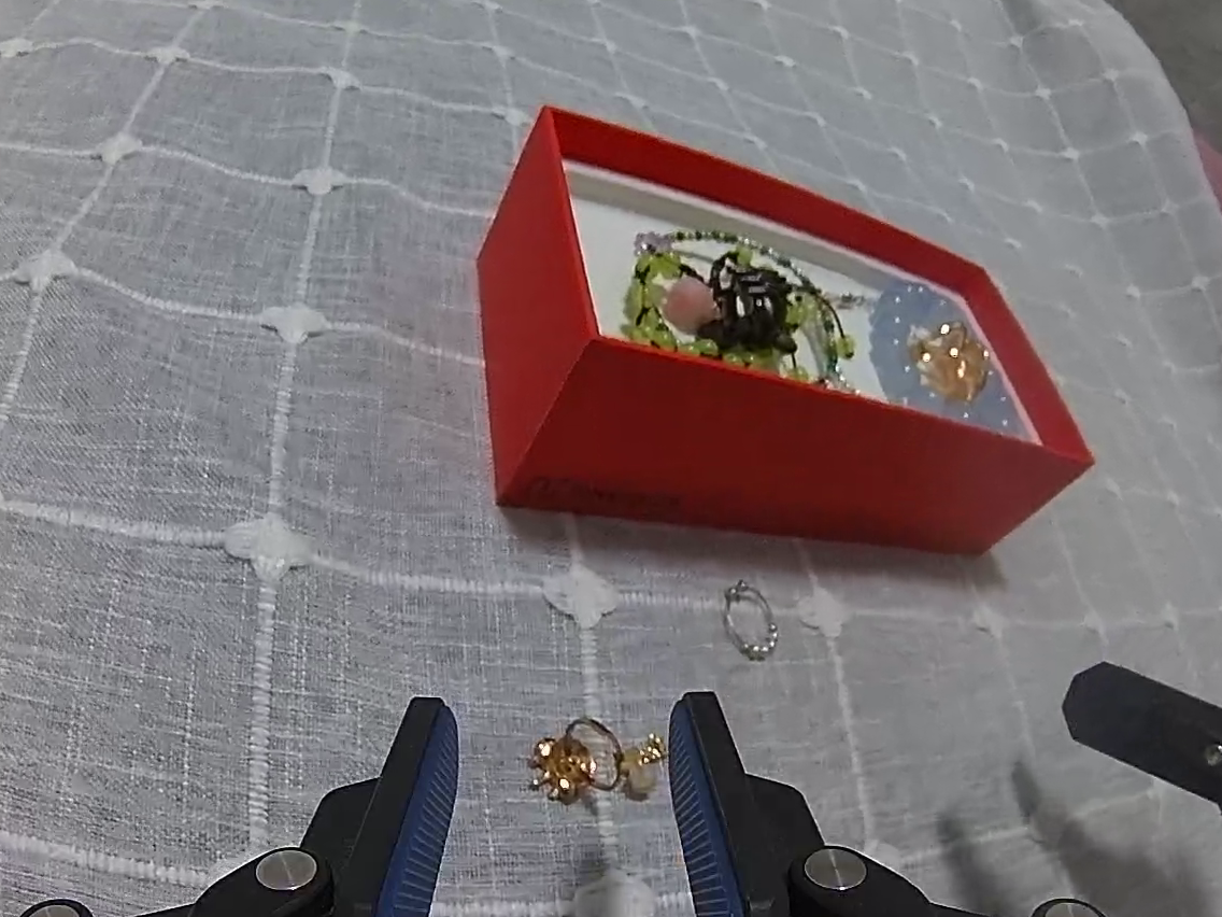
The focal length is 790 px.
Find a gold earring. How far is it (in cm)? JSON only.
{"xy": [595, 761], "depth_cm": 16.1}
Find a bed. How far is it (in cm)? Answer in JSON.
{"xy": [89, 423], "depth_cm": 15.7}
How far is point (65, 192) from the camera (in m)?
0.193
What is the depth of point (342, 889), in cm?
7.5
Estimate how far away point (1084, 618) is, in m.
0.256
